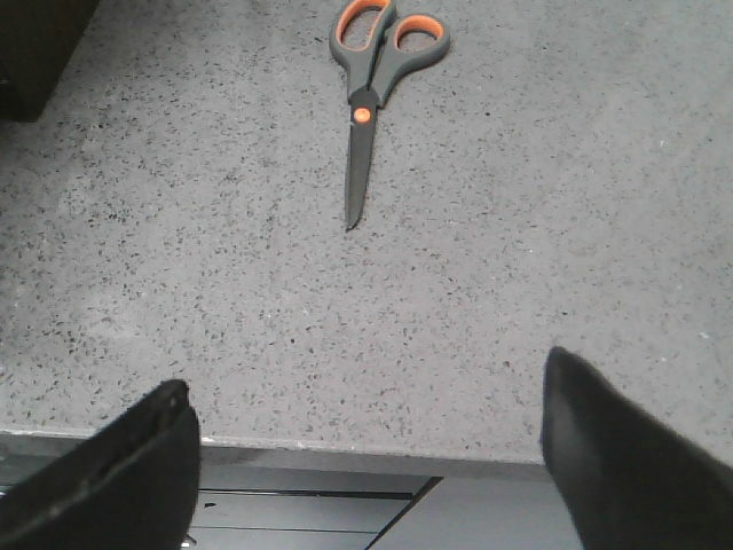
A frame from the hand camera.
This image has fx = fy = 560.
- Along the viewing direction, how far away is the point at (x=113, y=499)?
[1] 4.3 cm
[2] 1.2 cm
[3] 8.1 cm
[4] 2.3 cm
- [3]
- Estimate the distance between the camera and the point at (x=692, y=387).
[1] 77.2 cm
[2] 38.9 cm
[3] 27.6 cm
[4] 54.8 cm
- [3]
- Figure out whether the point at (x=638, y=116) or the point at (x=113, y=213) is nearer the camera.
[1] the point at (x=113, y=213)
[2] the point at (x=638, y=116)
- [1]
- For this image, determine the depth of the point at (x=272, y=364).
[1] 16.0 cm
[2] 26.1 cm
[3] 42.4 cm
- [2]
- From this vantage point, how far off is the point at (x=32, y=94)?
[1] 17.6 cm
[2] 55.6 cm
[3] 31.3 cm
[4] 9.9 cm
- [3]
